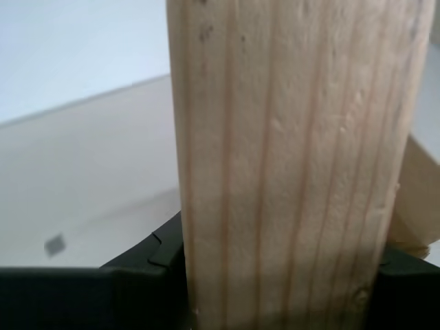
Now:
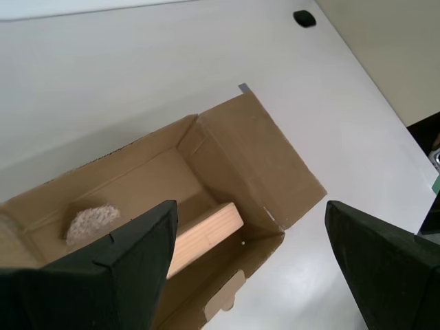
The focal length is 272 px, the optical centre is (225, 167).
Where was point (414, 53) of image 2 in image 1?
out of view
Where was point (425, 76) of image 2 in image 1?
out of view
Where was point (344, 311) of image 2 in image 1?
out of view
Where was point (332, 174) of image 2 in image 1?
out of view
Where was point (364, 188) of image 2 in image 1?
out of view
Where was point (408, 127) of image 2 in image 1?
out of view
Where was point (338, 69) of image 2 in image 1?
out of view
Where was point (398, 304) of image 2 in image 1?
on the gripper
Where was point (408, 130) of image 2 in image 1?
out of view
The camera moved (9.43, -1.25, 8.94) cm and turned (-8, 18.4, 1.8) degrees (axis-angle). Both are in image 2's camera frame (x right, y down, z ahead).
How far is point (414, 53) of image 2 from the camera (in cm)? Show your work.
Match in image 1: out of view, so can't triangulate
Estimated depth ≈ 73.2 cm
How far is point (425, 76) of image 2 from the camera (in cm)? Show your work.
Match in image 1: out of view, so can't triangulate
Estimated depth ≈ 73.8 cm
